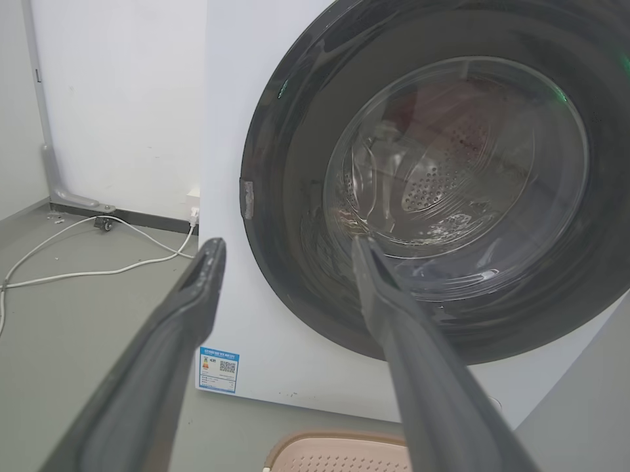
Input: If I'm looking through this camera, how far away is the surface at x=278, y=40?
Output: 337 mm
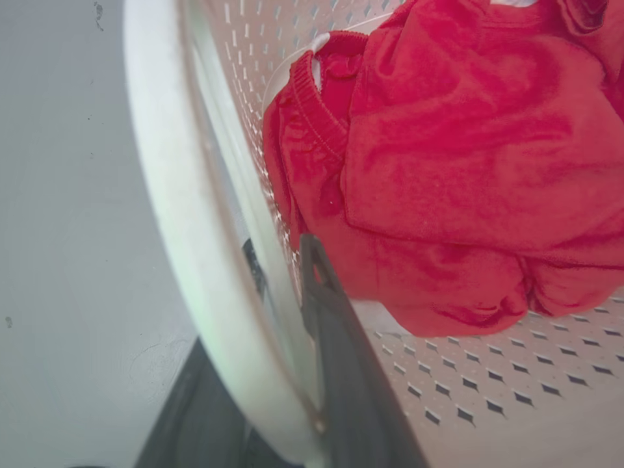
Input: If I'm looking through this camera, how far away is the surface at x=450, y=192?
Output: 190 mm
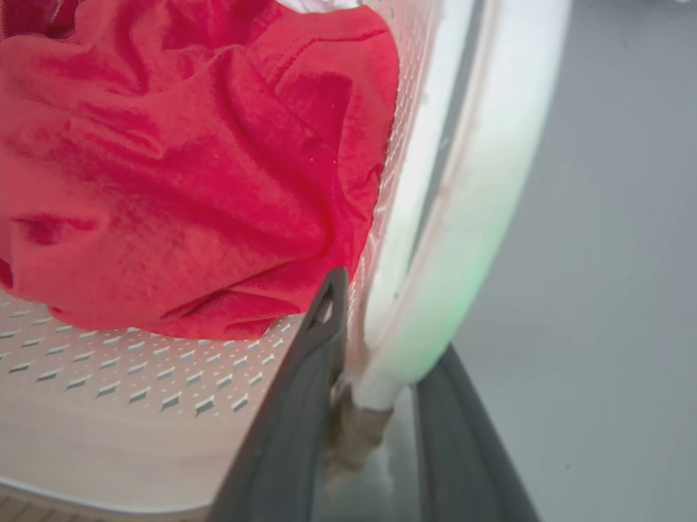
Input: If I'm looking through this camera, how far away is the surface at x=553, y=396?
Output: 352 mm
